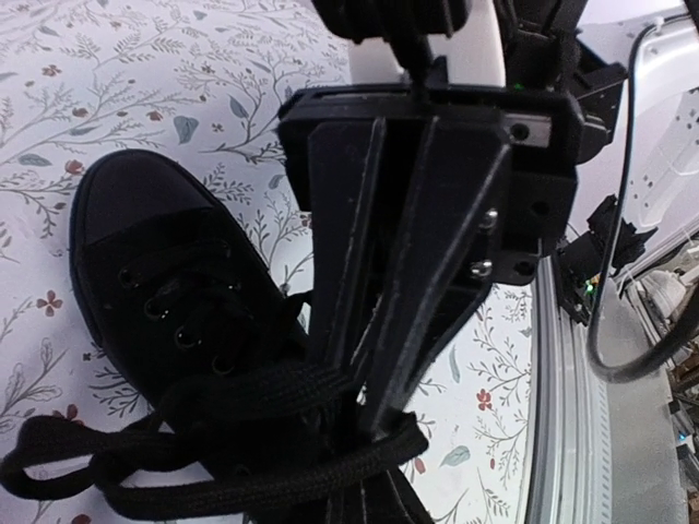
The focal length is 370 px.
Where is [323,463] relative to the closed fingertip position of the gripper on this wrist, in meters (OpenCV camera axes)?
(-0.005, -0.009, -0.025)

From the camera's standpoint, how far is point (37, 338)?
0.122 metres

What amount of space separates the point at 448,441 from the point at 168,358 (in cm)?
18.0

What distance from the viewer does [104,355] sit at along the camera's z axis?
0.138 meters

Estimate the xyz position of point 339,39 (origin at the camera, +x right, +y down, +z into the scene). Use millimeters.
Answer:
(-11, -347, 527)

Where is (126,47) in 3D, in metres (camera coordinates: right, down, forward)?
(-0.195, -0.185, 0.254)

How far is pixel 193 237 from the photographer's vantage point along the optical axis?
0.147 metres

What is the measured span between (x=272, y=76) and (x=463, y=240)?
0.337 meters

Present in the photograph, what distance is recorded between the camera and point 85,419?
0.387 ft

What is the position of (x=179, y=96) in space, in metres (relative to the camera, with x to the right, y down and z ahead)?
(-0.132, -0.127, 0.257)

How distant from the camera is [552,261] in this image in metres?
0.480

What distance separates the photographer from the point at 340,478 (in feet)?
0.215

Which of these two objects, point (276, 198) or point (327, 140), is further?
point (276, 198)

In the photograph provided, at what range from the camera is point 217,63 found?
0.310 meters

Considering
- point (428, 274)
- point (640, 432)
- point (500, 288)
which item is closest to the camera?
point (428, 274)

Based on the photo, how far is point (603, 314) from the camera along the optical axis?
50.7 centimetres

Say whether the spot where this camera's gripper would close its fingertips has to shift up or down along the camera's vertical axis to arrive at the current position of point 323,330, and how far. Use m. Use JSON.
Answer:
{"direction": "up", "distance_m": 0.036}

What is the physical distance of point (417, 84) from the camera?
0.108 m

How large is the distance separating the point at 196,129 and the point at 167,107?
1.23 inches

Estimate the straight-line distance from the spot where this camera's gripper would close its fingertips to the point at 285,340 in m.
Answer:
0.050

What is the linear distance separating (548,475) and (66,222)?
0.384 metres

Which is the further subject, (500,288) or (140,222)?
(500,288)

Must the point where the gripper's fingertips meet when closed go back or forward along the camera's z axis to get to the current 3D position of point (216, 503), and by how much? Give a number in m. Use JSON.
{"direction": "back", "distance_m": 0.037}

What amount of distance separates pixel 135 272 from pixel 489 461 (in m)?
0.244

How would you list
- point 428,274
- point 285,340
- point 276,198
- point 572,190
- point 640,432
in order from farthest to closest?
point 640,432, point 276,198, point 285,340, point 572,190, point 428,274

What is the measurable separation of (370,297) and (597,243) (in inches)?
19.66
